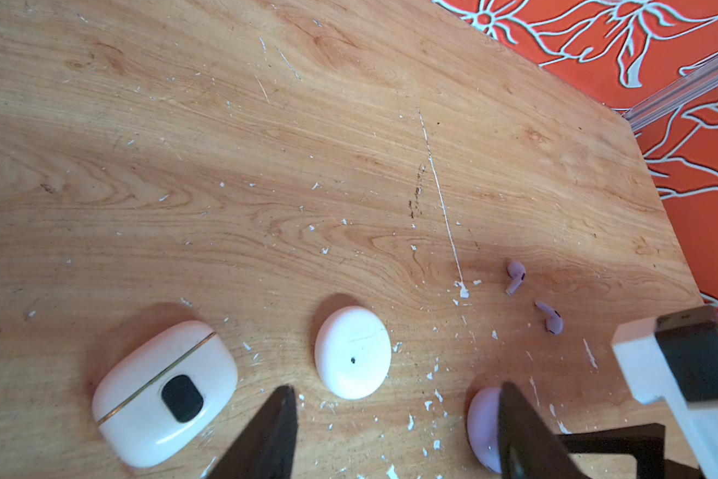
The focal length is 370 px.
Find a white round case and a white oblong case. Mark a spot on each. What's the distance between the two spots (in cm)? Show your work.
White round case: at (353, 352), depth ≈ 21.9 cm
White oblong case: at (164, 391), depth ≈ 16.1 cm
Offset across the image ≈ 7.7 cm
Depth offset = 21.9 - 16.1 = 5.8 cm
Total distance = √(offset across the image² + depth offset²) = √(7.7² + 5.8²) = 9.6 cm
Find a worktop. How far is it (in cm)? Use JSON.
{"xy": [145, 105], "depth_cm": 22.9}
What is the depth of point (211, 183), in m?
0.23
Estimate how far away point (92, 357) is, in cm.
17.0
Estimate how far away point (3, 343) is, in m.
0.16
